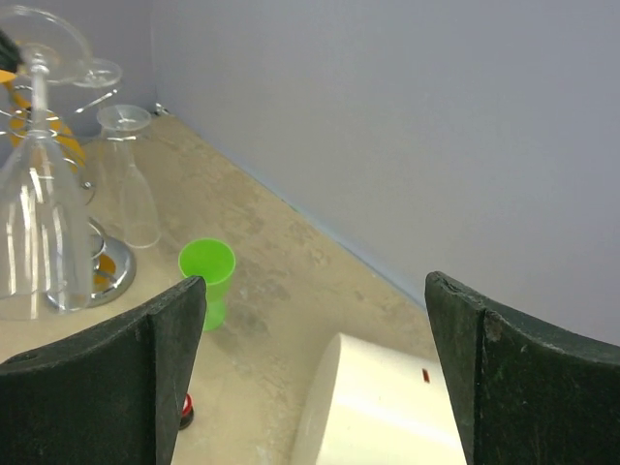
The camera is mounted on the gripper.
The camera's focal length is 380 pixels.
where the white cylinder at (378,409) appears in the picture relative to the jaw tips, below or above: Below.
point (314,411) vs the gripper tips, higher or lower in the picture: Lower.
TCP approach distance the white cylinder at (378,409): 3 centimeters.
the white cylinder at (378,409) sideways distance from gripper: Right by 7 centimeters.
